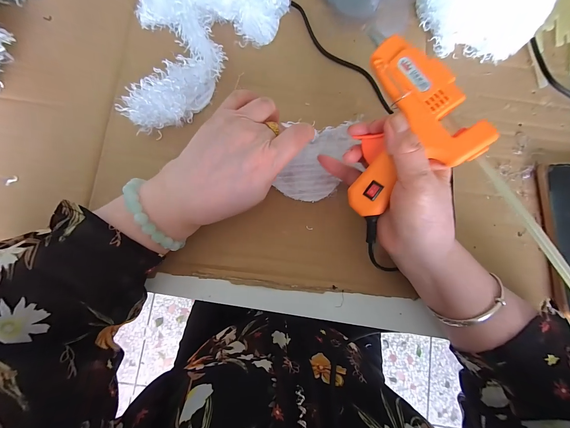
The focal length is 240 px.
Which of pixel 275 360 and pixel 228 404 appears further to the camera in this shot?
pixel 275 360

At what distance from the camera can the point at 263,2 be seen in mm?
256

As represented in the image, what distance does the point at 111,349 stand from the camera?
9.20 inches

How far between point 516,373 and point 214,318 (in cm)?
38.2

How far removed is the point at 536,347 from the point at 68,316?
0.366 m

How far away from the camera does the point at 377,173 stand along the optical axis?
0.203 meters

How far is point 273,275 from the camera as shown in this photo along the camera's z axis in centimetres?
24.6

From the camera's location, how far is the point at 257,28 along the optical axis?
27.4 cm

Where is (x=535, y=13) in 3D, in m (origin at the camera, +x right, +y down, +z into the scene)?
(0.290, -0.232, 0.279)

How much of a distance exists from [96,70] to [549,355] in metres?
0.504

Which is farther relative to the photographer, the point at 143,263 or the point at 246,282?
the point at 246,282

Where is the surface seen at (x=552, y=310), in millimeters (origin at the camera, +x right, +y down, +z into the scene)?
(228, 82, 206)

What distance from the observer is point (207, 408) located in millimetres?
180

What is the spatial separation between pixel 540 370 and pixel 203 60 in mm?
405

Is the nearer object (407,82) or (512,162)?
(407,82)

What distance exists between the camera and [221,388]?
195mm

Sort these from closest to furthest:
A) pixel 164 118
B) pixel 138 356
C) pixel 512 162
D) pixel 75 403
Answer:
pixel 75 403
pixel 164 118
pixel 512 162
pixel 138 356

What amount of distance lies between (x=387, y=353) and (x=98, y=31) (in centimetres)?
125.1

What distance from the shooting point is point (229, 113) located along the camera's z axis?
0.639ft

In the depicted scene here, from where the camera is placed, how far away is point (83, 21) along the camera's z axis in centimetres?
27.3

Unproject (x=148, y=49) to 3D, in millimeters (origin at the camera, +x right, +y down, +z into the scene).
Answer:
(-160, -194, 284)

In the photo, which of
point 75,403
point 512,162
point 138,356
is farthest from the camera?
point 138,356

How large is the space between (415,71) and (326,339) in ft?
1.057
